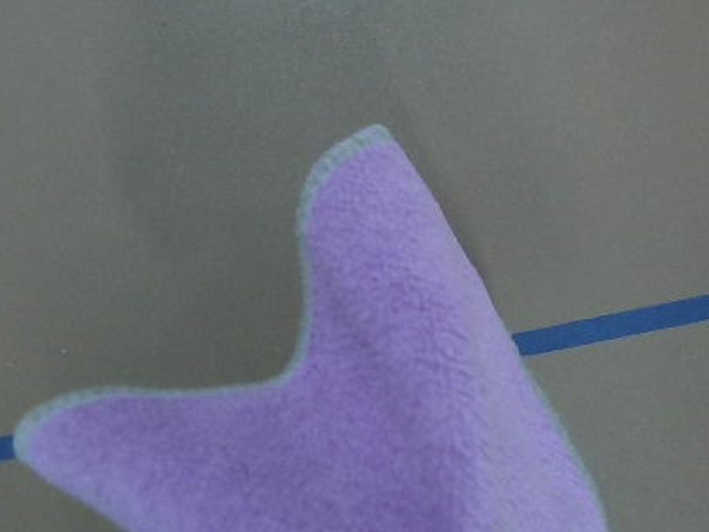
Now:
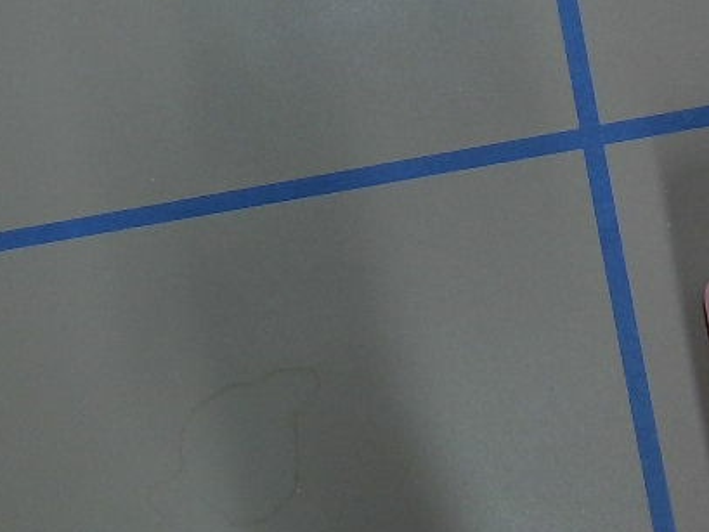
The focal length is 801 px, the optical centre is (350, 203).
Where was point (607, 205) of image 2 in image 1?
out of view
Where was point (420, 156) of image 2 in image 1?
[614, 313]
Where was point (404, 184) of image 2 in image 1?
[596, 348]
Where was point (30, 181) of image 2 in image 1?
[120, 354]
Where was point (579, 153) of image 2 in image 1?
out of view
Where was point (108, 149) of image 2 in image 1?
[220, 313]
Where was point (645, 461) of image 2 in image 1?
out of view
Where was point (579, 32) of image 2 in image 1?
out of view
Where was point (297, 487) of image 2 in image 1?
out of view
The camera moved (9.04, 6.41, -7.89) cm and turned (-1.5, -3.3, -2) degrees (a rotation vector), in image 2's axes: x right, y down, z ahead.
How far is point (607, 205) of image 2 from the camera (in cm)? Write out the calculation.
Match in image 1: out of view, so can't triangulate
Estimated depth ≈ 39.0 cm
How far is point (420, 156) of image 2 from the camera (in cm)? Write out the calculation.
Match in image 1: (614, 313)
Lens distortion: small
With the camera's turn undone = (614, 313) rotated by (1.5, 3.3, 2) degrees = (661, 304)
Disparity in x = 661 - 420 = 241 px
Pixels from centre = 661 - 350 = 311 px
Depth = (focal length × move right - pixels from centre × move ahead) / disparity = (801 × 9.04 - 311 × (-7.89)) / 241 = (7241.04 - (-2453.79)) / 241 = 9694.83 / 241 = 40.2 cm
